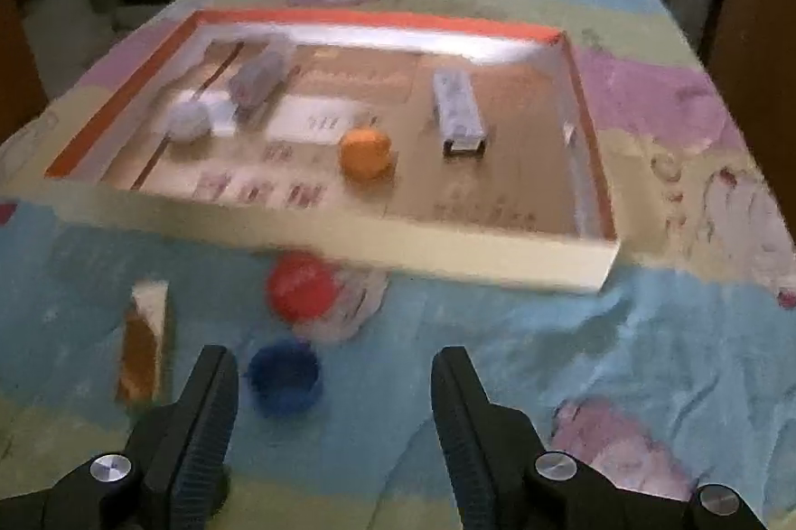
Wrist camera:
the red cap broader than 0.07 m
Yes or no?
No.
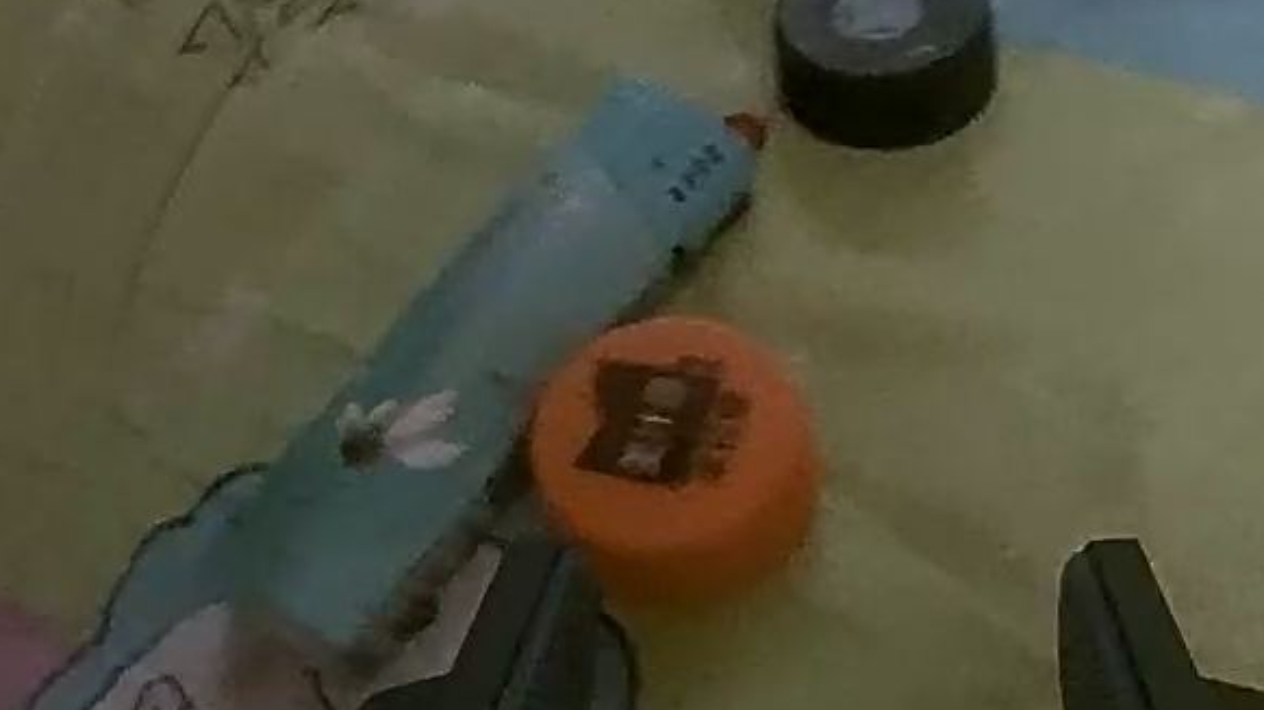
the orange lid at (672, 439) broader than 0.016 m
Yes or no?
Yes.
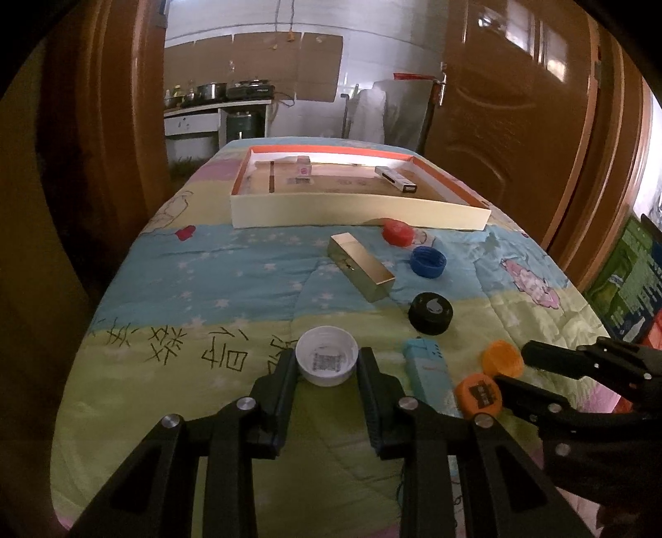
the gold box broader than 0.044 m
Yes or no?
No.
